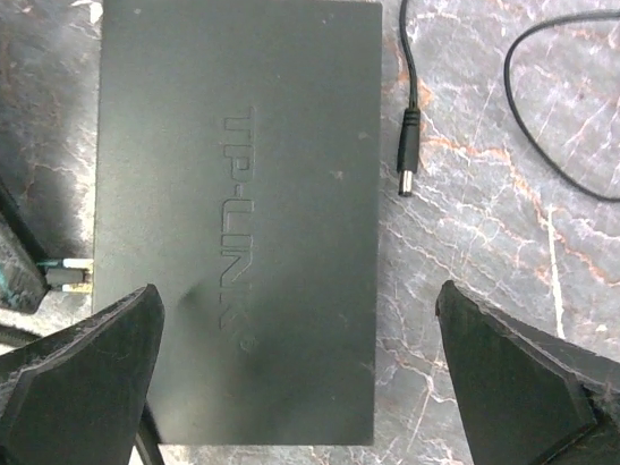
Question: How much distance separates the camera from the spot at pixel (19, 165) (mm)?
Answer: Approx. 192 millimeters

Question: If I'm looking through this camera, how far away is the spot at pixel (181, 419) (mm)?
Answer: Approx. 167 millimeters

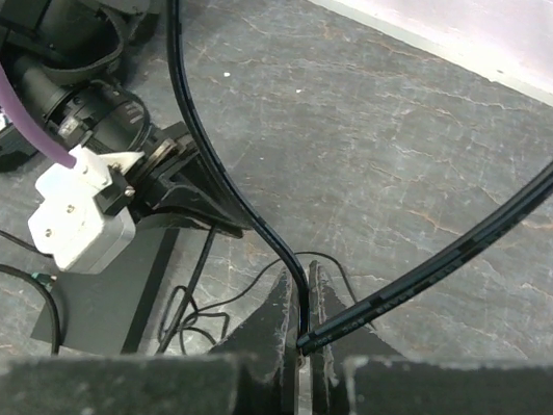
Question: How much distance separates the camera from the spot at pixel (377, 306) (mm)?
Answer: Approx. 93 millimeters

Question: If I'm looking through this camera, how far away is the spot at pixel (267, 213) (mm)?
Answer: Approx. 470 millimeters

